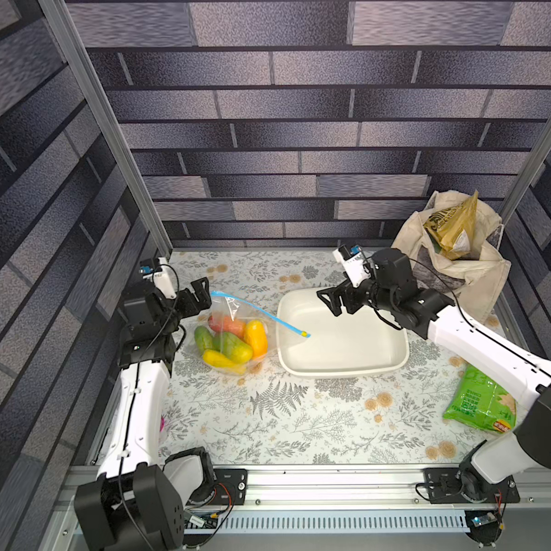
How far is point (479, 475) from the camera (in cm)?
64.9
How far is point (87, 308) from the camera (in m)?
0.828
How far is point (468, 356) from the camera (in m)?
0.528
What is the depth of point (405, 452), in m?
0.804
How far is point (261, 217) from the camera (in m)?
1.171
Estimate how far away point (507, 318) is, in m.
1.096
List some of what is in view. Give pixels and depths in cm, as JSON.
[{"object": "gold foil snack packet", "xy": [449, 228], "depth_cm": 94.8}]
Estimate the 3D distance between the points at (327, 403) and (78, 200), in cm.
79.6
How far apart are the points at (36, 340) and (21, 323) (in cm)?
5.4
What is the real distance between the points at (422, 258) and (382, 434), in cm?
49.9
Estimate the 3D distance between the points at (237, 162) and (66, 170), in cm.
43.1
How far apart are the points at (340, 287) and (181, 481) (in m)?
0.448
